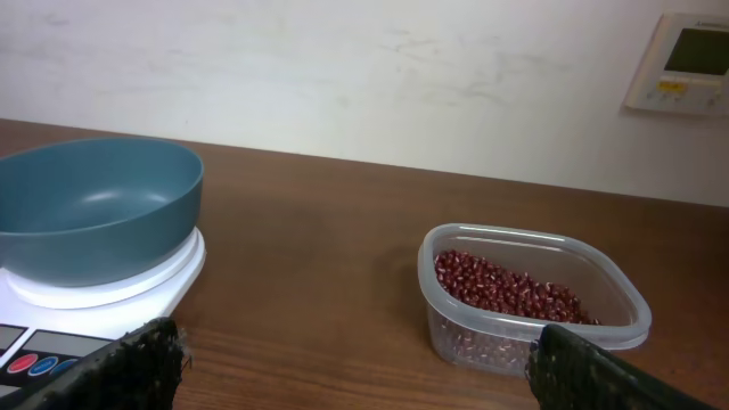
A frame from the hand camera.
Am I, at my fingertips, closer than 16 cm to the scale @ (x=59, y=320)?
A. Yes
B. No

B. No

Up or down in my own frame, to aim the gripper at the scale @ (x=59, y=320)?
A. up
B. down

B. down

